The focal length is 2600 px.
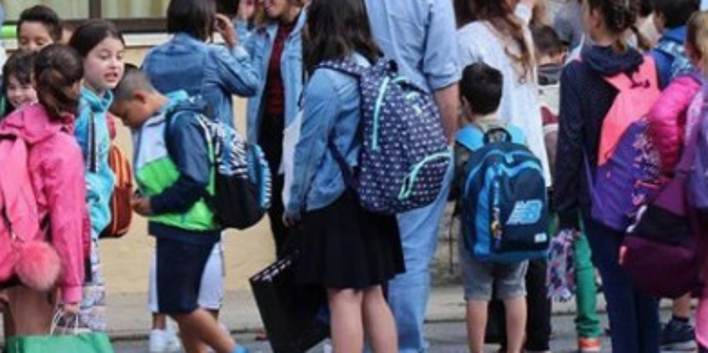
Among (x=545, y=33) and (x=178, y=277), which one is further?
(x=545, y=33)

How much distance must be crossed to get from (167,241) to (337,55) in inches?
46.3

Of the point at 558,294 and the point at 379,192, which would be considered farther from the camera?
the point at 558,294

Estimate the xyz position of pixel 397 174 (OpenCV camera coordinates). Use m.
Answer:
(0.16, -0.01, 9.30)

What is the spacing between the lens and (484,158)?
10.9 metres

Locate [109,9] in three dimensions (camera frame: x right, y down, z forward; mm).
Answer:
(-1403, -956, 14926)

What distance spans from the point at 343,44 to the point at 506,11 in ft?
7.21

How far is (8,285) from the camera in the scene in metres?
8.82

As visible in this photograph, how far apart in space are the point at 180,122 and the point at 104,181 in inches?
29.2

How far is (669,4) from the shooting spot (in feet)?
36.8

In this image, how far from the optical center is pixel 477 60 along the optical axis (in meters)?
11.4

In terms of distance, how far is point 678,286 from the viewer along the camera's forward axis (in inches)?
374

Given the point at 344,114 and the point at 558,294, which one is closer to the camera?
the point at 344,114

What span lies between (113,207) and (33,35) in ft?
4.45

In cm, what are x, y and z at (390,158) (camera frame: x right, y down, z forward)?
(13, -6, 930)

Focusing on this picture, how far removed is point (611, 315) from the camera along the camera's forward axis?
9888mm

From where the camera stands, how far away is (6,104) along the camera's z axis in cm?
1128

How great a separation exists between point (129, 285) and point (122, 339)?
4.82ft

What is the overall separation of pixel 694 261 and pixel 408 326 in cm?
169

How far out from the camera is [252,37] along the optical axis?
39.4ft

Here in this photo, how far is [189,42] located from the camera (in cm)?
1128
